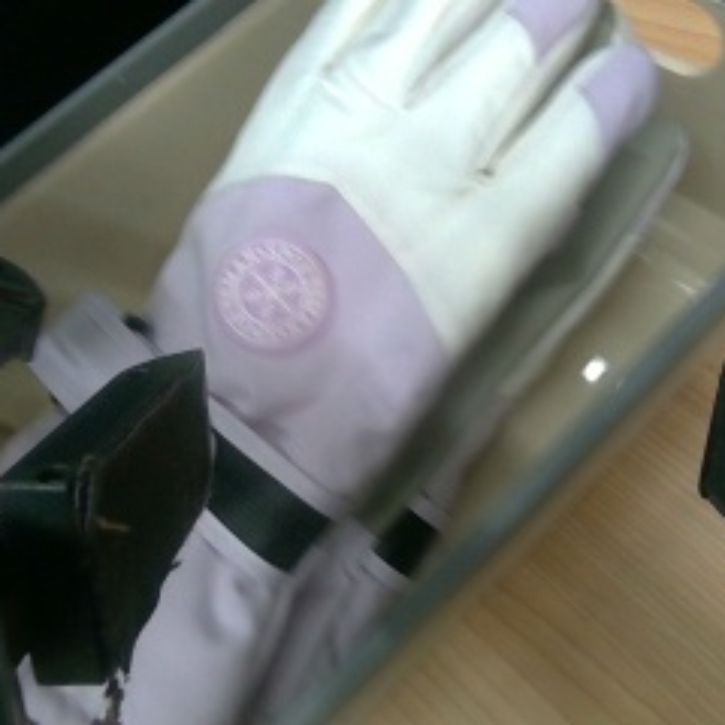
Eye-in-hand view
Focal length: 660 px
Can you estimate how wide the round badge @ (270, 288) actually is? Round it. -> 0.03 m, roughly.
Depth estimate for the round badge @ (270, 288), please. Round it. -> The depth is 0.17 m.
